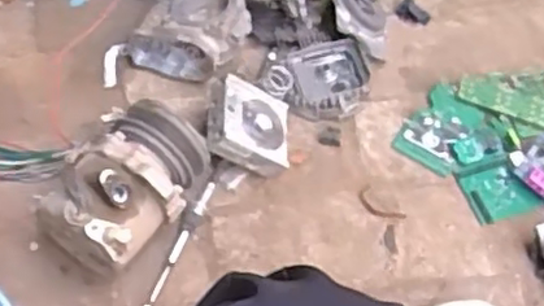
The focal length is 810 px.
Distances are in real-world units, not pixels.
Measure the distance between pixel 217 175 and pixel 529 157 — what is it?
1.107 feet

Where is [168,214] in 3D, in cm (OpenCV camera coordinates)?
(-10.6, 6.3, 81.3)

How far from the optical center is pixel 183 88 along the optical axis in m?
0.97

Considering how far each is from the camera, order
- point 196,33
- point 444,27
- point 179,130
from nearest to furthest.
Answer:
point 179,130 → point 196,33 → point 444,27

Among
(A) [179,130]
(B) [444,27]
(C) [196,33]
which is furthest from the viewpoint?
(B) [444,27]

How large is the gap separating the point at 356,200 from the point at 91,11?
1.438 feet

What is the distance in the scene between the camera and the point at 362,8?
966mm

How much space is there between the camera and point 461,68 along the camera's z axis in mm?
986

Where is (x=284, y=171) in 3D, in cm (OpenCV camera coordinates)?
(1.4, 2.2, 91.3)

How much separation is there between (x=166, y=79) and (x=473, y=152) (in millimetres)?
367

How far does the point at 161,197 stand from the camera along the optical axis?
2.585ft

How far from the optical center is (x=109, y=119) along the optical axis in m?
0.86

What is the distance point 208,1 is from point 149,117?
0.21 m

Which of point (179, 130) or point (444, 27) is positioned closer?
point (179, 130)

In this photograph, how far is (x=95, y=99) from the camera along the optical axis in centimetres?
97.6

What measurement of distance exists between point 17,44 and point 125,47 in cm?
14.1

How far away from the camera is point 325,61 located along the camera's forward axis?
0.97 metres

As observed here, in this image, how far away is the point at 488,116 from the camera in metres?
0.93

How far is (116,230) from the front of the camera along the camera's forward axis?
0.75m

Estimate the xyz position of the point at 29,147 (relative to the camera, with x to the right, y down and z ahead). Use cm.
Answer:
(-28.1, -0.7, 92.3)

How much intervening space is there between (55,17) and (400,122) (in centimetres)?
45.8

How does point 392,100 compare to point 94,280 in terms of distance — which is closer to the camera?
point 94,280
